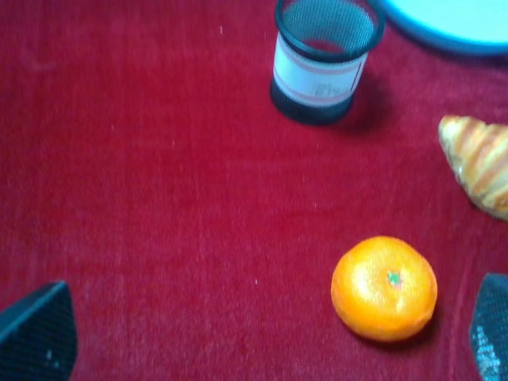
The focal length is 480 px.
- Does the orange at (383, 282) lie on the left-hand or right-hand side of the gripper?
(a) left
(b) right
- (b)
